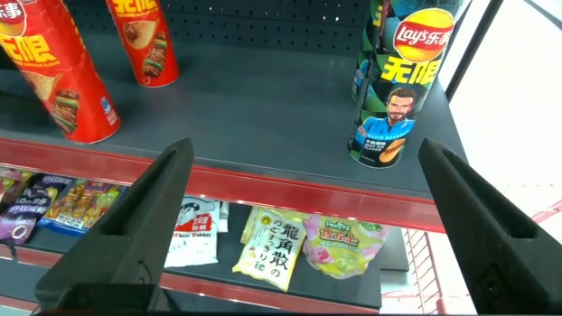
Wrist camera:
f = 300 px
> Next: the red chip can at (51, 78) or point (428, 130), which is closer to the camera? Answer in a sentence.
The red chip can at (51, 78) and point (428, 130) differ in depth, and the closer of them is the red chip can at (51, 78).
